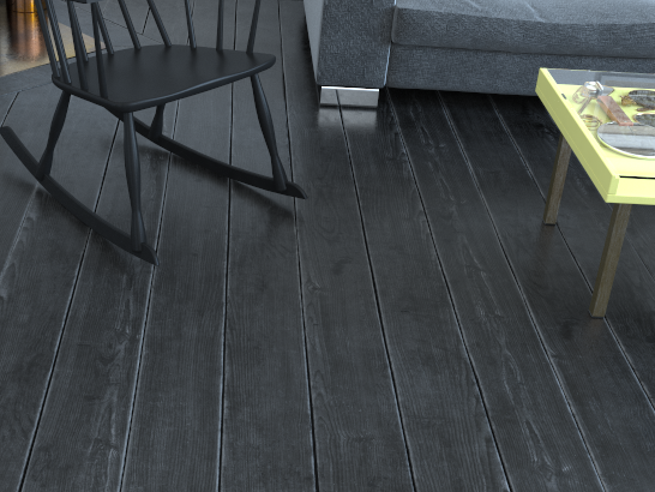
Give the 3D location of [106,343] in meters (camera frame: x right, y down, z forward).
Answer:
(-0.47, 0.21, 2.22)

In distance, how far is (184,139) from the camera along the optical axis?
3.10 metres

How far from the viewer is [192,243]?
8.54 ft

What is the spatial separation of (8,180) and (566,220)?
1500mm

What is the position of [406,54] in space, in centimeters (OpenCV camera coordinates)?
(25, -60, 332)

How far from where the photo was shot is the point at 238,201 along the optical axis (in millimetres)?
2809

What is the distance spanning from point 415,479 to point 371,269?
726 millimetres

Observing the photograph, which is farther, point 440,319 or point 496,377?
point 440,319

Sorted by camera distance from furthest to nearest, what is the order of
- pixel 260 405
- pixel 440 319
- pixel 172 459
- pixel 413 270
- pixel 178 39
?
pixel 178 39, pixel 413 270, pixel 440 319, pixel 260 405, pixel 172 459

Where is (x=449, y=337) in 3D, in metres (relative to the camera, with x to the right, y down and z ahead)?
(0.26, 0.20, 2.37)

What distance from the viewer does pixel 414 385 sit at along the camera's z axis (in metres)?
2.21

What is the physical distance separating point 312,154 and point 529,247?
71 cm

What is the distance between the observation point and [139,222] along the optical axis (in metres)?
2.45

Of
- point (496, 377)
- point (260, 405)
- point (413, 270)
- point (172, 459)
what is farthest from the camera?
point (413, 270)

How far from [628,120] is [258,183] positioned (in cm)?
945

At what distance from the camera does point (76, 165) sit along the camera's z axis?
2900mm

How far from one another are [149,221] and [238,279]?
1.11 feet

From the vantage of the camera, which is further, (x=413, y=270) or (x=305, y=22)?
(x=305, y=22)

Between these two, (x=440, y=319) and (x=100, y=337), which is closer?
(x=100, y=337)

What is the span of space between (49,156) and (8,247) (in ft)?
1.05

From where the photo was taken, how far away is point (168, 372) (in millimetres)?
2160

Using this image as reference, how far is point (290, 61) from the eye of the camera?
12.2 feet

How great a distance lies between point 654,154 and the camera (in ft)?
37.0
